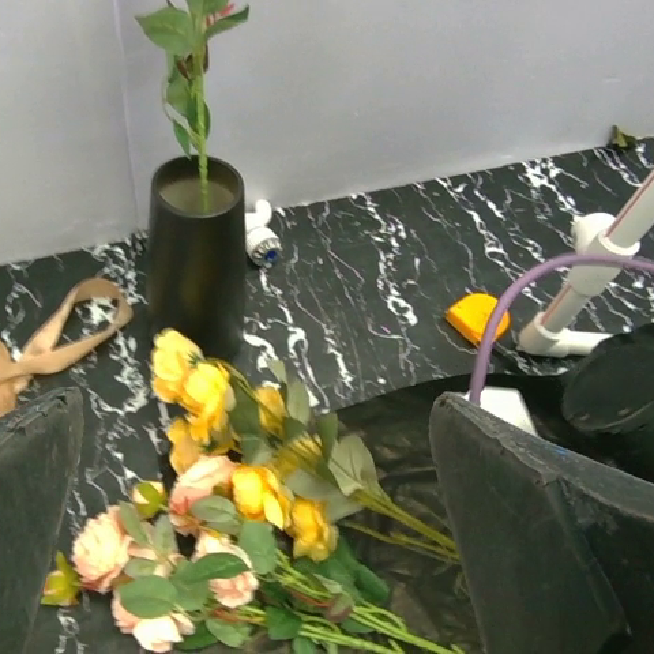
**Tell me the along-axis distance from the gripper's tips to the vase.
[A] 43.9 cm
[B] 26.0 cm**
[B] 26.0 cm

**Whether the vase is to the gripper's right.
[A] No
[B] Yes**
[A] No

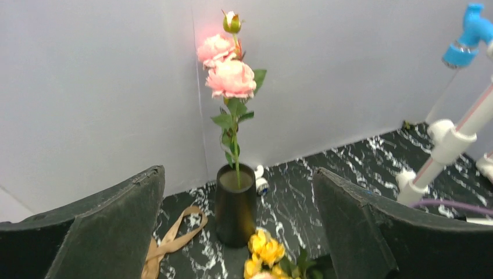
**Tell me the along-axis distance from the gripper's tips to the vase.
[A] 6.3 cm
[B] 12.7 cm
[C] 3.1 cm**
[B] 12.7 cm

**Whether the vase is to the gripper's right.
[A] No
[B] Yes**
[A] No

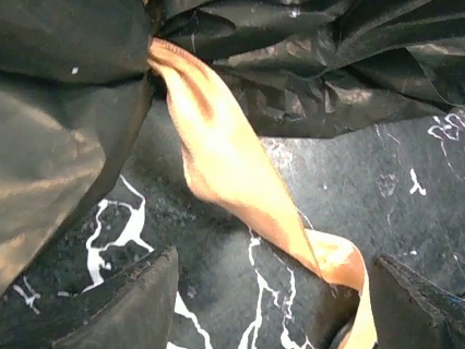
**Tell me the along-axis distance from the gripper's tips to the tan ribbon at (230, 173).**
1.6 cm.

**Whether the tan ribbon at (230, 173) is to the gripper's right.
[A] No
[B] Yes**
[A] No

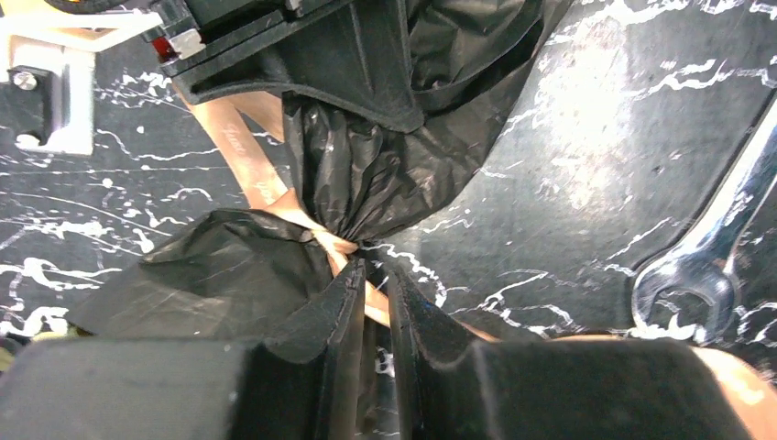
**Tell me the along-axis distance from the gripper's tips to the wrench.
[A] 2.9 cm
[B] 5.0 cm
[C] 8.6 cm**
[A] 2.9 cm

**Whether the wrench is to the gripper's right.
[A] Yes
[B] No**
[A] Yes

